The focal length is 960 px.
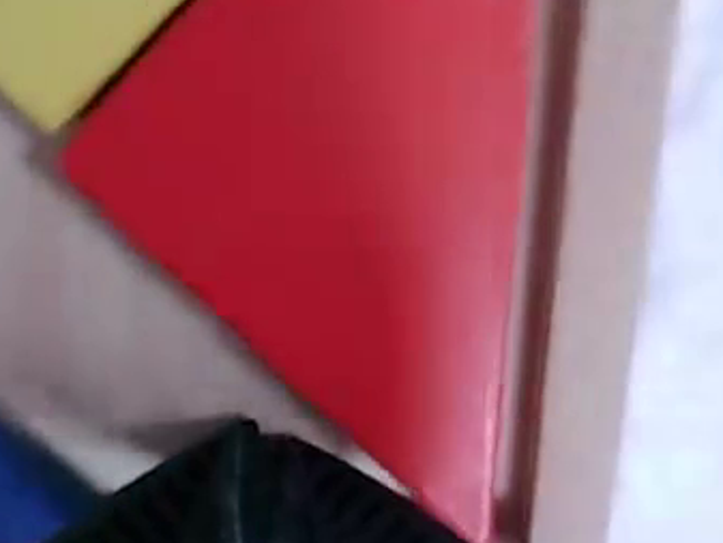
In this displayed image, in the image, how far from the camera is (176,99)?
0.338 ft

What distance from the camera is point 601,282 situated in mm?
112

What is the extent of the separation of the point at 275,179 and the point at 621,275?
41 millimetres

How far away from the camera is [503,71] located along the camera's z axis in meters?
0.103

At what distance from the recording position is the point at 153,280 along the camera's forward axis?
11.5 cm

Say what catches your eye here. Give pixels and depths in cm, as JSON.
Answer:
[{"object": "tray", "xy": [629, 125], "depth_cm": 10.6}]

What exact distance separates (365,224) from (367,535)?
0.034 m

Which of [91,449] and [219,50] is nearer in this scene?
[219,50]

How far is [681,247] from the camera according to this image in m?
0.113

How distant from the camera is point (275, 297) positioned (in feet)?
0.361

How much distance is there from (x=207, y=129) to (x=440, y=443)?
4.6cm

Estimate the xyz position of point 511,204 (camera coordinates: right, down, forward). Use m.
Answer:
(0.016, -0.007, 0.107)

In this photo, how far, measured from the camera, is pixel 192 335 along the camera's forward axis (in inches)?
4.63

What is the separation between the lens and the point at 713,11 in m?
0.105

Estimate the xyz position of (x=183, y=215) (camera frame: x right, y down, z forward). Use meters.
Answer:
(-0.020, -0.006, 0.107)
